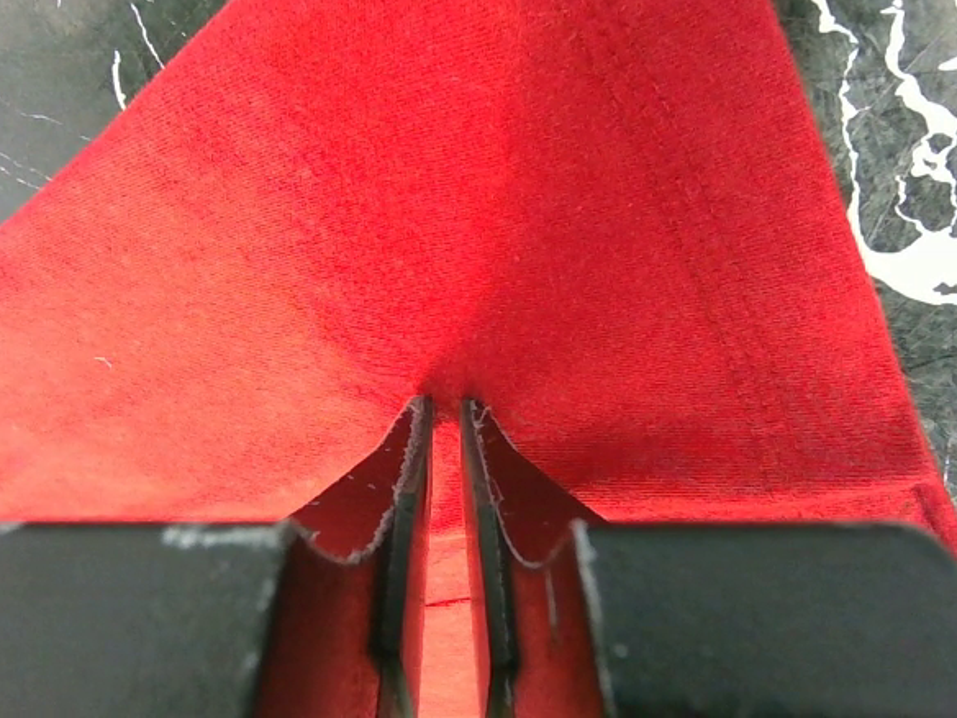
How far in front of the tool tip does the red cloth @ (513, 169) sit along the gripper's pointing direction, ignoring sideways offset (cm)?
1.4
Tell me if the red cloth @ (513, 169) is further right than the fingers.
yes
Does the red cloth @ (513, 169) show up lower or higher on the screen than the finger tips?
higher
